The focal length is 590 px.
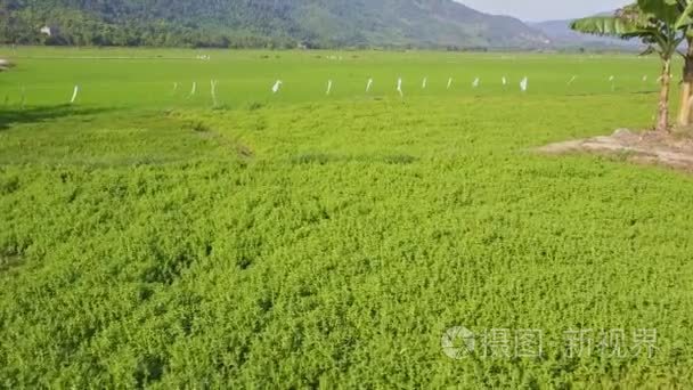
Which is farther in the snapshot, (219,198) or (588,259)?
(219,198)

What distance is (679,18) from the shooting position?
50.8 feet

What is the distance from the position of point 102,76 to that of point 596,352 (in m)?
43.8

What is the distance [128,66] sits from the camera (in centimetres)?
5566

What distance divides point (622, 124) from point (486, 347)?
1769 cm

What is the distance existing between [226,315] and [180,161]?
520 cm

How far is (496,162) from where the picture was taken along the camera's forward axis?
11820 millimetres

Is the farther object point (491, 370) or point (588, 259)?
point (588, 259)

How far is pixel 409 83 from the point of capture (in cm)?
4203

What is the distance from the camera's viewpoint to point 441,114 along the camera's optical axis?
893 inches

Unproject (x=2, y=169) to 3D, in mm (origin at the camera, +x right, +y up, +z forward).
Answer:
(-6092, 455, 10508)

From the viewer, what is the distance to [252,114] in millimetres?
23312

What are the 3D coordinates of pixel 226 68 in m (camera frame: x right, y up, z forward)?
(-11.75, 12.30, 57.91)

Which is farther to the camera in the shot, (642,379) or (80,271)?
(80,271)

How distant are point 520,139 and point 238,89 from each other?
22.8 metres

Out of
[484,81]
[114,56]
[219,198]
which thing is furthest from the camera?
[114,56]

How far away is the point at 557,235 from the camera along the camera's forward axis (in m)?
8.55

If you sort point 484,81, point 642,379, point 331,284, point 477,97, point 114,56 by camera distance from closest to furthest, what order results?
point 642,379 → point 331,284 → point 477,97 → point 484,81 → point 114,56

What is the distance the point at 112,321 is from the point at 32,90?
1180 inches

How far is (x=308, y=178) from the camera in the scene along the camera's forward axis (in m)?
10.3

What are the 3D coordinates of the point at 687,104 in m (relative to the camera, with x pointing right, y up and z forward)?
(10.15, 2.69, 17.62)

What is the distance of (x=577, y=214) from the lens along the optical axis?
934cm

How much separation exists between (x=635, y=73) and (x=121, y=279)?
2346 inches
